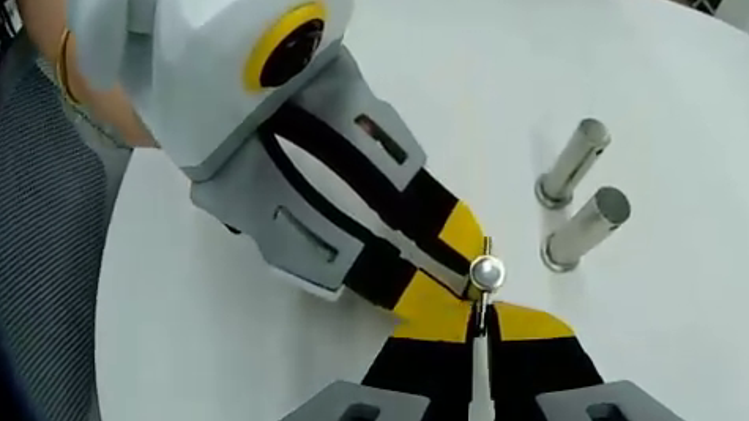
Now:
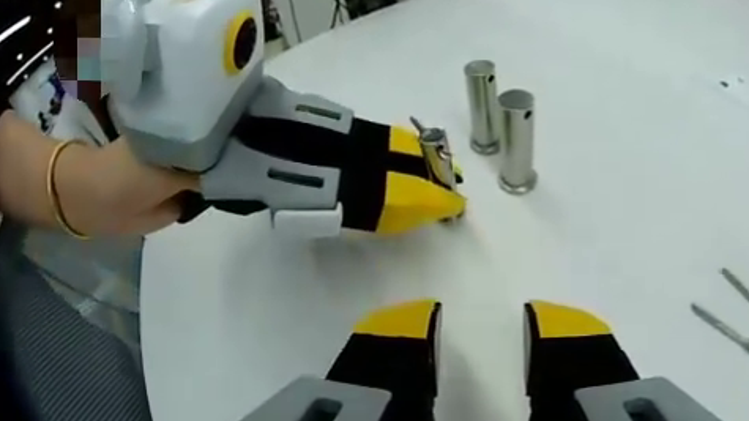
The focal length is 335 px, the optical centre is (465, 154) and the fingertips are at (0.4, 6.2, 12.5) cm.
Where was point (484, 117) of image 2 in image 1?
[568, 173]
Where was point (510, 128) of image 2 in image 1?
[589, 222]
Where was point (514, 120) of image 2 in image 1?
[598, 223]
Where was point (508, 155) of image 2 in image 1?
[569, 233]
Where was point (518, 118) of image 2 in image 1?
[603, 226]
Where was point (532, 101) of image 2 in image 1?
[626, 215]
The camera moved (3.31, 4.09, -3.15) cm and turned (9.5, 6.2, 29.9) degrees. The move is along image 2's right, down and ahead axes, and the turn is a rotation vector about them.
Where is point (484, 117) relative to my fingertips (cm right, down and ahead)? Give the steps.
Same point in image 1: (568, 173)
Lens distortion: small
Without the rotation = (568, 173) rotated by (-9.5, -6.2, -29.9) degrees = (542, 182)
Shift in y = 182 - 117 = 65 px
Pixels from centre = 182 - 154 = 28 px
Depth = (focal length * move down - pixels from centre * move ahead) / shift = (335 * 4.09 - 28 * (-3.15)) / 65 = (1370.15 - (-88.2)) / 65 = 1458.35 / 65 = 22.4 cm
Right of the camera = (x - centre x) * depth / focal length = (484 - 465) * 22.4 / 335 = 1.3 cm
Down from the camera = (y - centre y) * depth / focal length = (117 - 154) * 22.4 / 335 = -2.5 cm
From the fingertips = (right, down, depth) - fingertips = (1.3, -2.5, 22.4) - (0.4, 6.2, 12.5) = (0.9, -8.7, 9.9) cm
Between the fingers? no
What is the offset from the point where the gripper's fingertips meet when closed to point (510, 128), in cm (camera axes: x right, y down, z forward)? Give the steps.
Same point in image 1: (589, 222)
Lens distortion: small
Without the rotation = (589, 222) rotated by (-9.5, -6.2, -29.9) degrees = (585, 213)
Shift in y = 213 - 128 = 85 px
Pixels from centre = 213 - 154 = 59 px
Depth = (focal length * move down - pixels from centre * move ahead) / shift = (335 * 4.09 - 59 * (-3.15)) / 85 = (1370.15 - (-185.85)) / 85 = 1556 / 85 = 18.3 cm
Right of the camera = (x - centre x) * depth / focal length = (510 - 465) * 18.3 / 335 = 2.5 cm
Down from the camera = (y - centre y) * depth / focal length = (128 - 154) * 18.3 / 335 = -1.4 cm
From the fingertips = (right, down, depth) - fingertips = (2.5, -1.4, 18.3) - (0.4, 6.2, 12.5) = (2.1, -7.6, 5.8) cm
Between the fingers? no
